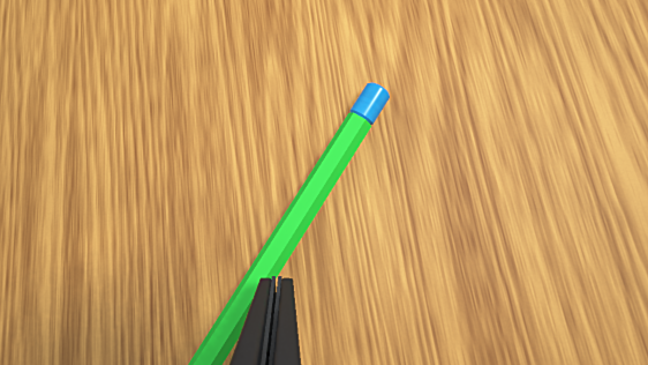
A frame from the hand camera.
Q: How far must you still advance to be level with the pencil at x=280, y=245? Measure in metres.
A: About 0.018 m.
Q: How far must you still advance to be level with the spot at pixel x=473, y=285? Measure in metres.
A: About 0.009 m.
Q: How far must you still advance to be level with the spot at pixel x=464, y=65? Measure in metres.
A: About 0.062 m.
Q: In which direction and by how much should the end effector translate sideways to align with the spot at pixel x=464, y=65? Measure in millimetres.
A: 72 mm to the right.
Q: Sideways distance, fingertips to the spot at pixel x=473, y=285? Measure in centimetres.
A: 6.8 cm to the right.
